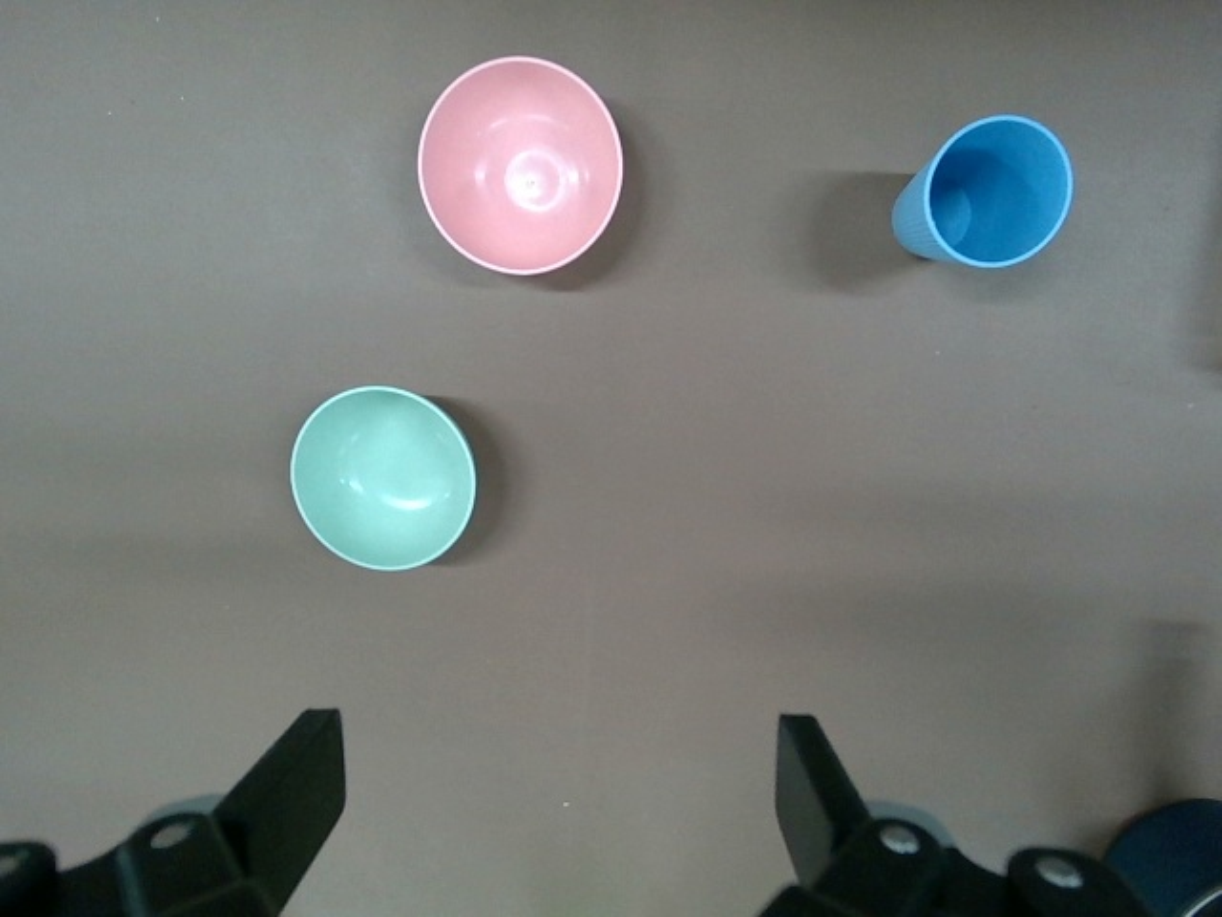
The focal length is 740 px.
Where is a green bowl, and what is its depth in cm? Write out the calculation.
Pixel: (384, 467)
Endpoints: (382, 386), (382, 570)
Size in pixels = 570 - 386 = 184 px
Real size ≈ 13.5 cm
Depth = focal length * real size / size in pixels = 740 * 13.5 / 184 = 54.3 cm
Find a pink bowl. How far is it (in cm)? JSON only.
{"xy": [520, 163], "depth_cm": 52.0}
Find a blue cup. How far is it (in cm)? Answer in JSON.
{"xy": [986, 205], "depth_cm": 49.3}
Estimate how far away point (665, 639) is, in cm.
59.2
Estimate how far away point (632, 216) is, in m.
0.53
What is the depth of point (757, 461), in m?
0.56
